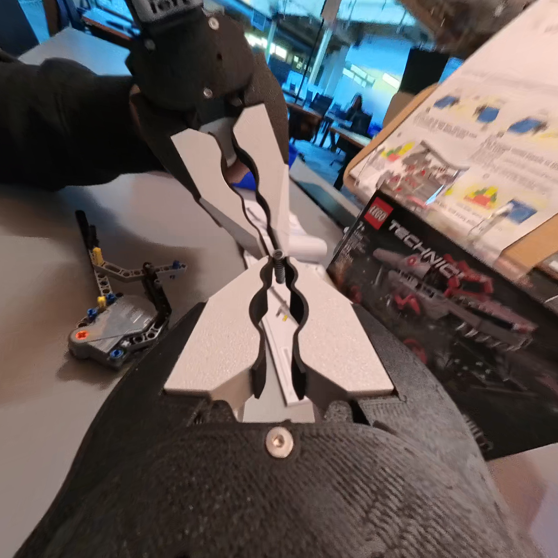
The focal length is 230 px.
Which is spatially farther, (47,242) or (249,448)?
(47,242)

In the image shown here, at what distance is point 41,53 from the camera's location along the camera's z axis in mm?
648

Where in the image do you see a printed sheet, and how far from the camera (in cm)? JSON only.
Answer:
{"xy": [452, 151], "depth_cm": 36.2}

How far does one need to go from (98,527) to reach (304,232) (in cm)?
42.2

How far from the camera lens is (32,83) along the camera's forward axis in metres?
0.207

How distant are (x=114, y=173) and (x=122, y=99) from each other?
0.269ft

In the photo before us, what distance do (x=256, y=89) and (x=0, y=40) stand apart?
1.231m

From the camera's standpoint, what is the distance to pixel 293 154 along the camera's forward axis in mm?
486

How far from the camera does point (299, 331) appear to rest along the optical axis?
82 millimetres

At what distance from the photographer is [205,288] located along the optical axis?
0.846ft

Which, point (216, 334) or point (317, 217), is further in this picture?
point (317, 217)

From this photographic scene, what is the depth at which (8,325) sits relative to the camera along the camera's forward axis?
16.8 cm

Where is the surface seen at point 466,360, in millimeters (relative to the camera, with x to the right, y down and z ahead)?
(173, 75, 216)

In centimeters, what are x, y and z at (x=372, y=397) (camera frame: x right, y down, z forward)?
(2.5, 3.2, 6.3)

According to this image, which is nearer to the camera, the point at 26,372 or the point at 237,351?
the point at 237,351

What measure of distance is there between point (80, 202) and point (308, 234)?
0.339 metres

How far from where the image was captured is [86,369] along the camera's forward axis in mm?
165

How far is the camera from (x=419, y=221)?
24.6 cm
